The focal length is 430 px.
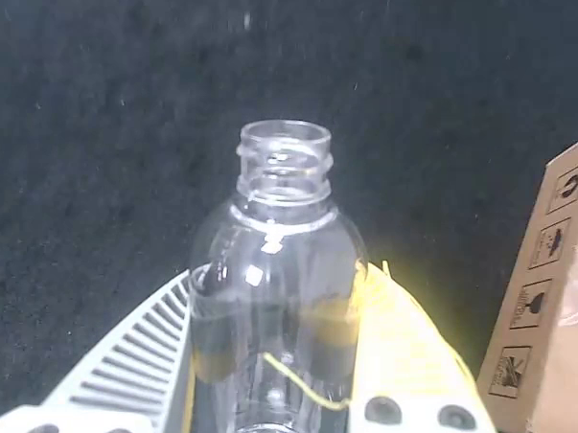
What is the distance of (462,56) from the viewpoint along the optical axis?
10.23 inches

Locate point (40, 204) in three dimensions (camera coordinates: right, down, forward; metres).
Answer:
(-0.125, -0.006, 0.217)

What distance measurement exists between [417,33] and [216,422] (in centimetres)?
24.3

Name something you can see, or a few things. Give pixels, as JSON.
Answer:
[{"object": "clear bottle", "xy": [283, 211]}]

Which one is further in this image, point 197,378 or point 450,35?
point 450,35

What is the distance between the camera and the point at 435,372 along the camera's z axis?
9.0 cm

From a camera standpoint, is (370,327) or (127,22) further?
(127,22)

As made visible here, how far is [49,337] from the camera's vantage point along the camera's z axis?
201 mm

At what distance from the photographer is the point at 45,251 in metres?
0.211

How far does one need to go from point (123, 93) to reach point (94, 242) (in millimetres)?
84

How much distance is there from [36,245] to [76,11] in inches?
5.54

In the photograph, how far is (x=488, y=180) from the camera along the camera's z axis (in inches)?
9.39

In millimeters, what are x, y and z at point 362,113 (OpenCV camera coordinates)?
(41, -57, 243)

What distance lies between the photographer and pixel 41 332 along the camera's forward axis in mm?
201

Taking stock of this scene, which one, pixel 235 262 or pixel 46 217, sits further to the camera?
pixel 46 217

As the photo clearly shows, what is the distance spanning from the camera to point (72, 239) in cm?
21.4

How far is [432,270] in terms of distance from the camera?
22.4 centimetres

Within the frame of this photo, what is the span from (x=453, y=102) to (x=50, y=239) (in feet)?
0.745
